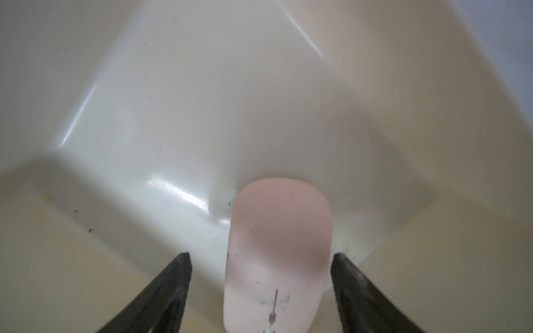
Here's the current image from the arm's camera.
Input: From the jaws, how far left or right is the pink mouse at pixel x=278, y=245, in centimeters? Roughly is fine. Spell it out.
Output: right by one centimetre
